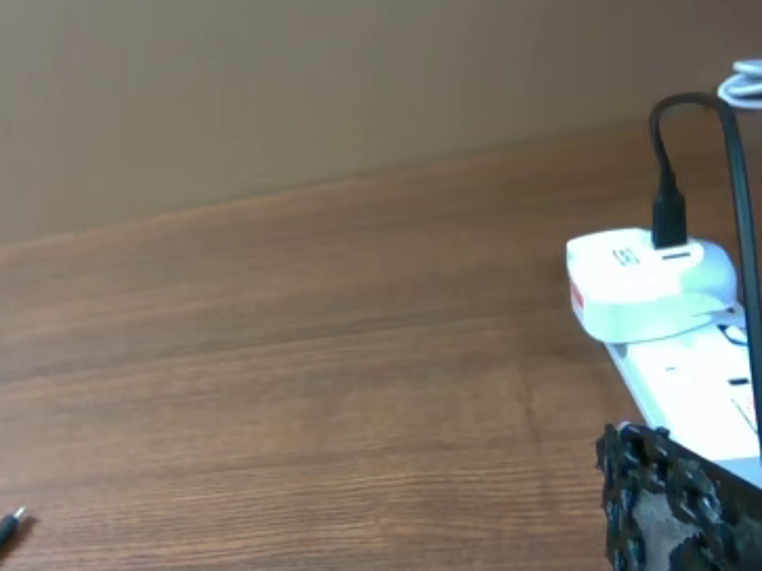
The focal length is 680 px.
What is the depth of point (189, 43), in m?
0.586
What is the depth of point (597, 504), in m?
0.281
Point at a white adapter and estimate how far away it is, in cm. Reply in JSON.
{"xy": [653, 292], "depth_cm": 31.2}
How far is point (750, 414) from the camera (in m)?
0.273
